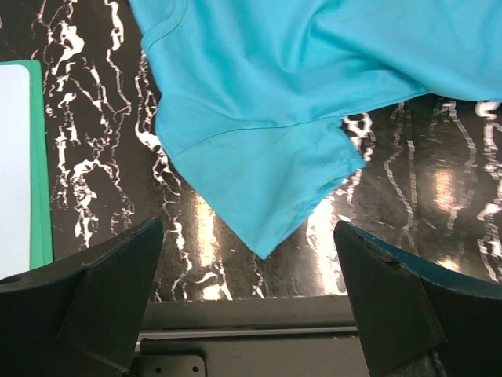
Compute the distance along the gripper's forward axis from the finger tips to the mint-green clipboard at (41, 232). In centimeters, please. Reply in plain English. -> Ignoring sideways offset, the mint-green clipboard at (41, 232) is ahead of the fingertips along the approach axis by 9.9 centimeters.
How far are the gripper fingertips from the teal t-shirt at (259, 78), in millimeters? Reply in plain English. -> The teal t-shirt at (259, 78) lies roughly 184 millimeters from the fingertips.
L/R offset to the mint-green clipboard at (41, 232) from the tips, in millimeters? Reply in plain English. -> The TCP must translate sideways to align with the mint-green clipboard at (41, 232), by 232 millimeters to the left.
